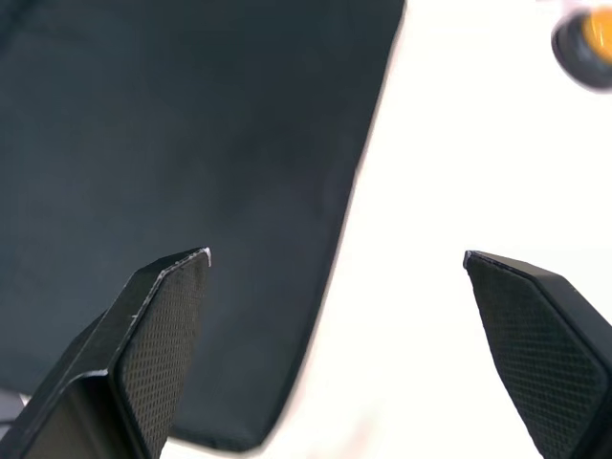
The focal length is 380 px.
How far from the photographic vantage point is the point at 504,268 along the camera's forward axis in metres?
0.085

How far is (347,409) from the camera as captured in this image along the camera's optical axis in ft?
0.681

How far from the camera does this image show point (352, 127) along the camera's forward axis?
260mm

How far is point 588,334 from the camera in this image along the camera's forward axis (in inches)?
2.43

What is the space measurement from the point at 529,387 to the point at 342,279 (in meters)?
0.156

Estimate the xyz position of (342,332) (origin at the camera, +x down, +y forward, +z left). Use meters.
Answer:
(0.062, 0.220, -0.022)

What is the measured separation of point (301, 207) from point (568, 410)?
18.2 centimetres

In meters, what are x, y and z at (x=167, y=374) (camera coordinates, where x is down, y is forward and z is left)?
(0.029, 0.072, 0.027)

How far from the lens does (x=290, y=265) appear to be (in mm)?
221

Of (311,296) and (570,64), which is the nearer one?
(311,296)

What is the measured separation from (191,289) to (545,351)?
7.6 cm

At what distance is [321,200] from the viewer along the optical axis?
0.239 metres

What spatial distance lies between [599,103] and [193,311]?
40.8cm

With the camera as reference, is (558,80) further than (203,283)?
Yes

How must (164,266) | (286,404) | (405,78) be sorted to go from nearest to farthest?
(164,266), (286,404), (405,78)

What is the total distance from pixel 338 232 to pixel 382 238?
3.1cm

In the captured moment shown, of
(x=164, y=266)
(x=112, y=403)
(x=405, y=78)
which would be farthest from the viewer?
(x=405, y=78)

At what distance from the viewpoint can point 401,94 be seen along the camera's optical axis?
11.45 inches

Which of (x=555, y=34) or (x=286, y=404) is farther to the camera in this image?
(x=555, y=34)

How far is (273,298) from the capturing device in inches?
8.37

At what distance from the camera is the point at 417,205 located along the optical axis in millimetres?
260

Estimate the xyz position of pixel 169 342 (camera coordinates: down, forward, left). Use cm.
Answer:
(2.3, 7.4, 2.7)
